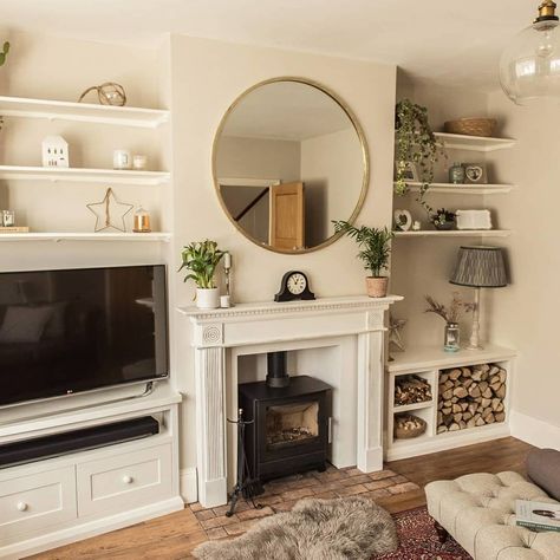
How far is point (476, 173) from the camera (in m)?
4.129
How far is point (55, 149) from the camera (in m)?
2.854
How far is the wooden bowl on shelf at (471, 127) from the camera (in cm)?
394.9
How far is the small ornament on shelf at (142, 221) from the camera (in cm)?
307.8
